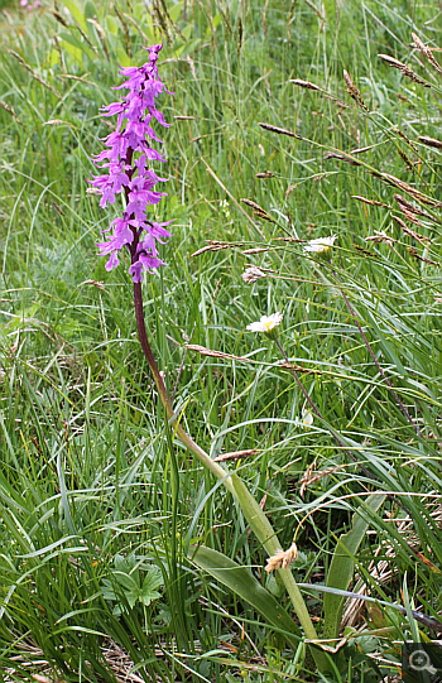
Taking its longest dimension, the orchid stem at (225,476) measures about twenty centimetres.
